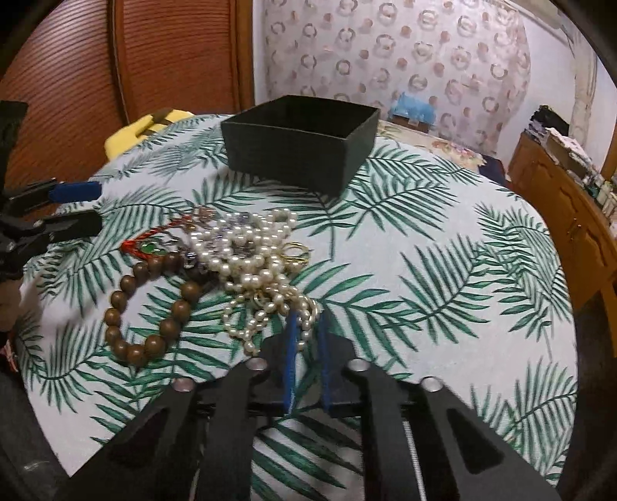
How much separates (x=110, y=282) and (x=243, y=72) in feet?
4.801

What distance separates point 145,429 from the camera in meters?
0.043

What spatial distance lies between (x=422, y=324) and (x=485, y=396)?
67 millimetres

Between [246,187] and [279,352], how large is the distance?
16.9cm

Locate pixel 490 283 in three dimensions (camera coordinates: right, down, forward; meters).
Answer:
(0.144, 0.018, 0.147)

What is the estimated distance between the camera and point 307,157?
0.599ft

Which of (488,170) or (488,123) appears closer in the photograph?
(488,170)

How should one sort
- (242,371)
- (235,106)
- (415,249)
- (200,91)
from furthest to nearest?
1. (235,106)
2. (200,91)
3. (415,249)
4. (242,371)

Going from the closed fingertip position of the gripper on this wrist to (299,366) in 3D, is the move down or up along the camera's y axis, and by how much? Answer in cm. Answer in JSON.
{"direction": "down", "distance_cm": 1.9}

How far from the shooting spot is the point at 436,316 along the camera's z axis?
13.3cm

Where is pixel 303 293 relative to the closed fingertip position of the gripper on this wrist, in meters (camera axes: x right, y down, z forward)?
(-0.004, -0.016, 0.012)

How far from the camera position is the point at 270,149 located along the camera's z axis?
191 millimetres

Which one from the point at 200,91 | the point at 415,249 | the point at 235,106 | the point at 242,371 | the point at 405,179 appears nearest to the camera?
the point at 242,371

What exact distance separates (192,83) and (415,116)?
1.583m

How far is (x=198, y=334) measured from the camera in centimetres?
12.4

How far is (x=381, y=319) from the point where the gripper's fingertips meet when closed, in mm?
42

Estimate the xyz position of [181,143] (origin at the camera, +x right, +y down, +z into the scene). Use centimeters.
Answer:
(-19.8, -18.3, 30.1)

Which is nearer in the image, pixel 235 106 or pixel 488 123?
pixel 235 106

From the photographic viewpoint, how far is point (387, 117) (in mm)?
1689

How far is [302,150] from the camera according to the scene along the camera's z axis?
0.587 ft

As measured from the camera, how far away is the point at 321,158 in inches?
7.00

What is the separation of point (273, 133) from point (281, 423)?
0.204 meters

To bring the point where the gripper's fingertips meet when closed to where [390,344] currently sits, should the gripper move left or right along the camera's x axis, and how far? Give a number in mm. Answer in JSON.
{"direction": "right", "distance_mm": 46}

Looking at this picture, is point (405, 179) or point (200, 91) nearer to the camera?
point (405, 179)

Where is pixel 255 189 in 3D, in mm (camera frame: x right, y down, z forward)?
(-49, -66, 211)

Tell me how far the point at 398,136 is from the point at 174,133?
107.3 cm

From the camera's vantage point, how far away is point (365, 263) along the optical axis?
0.520 ft
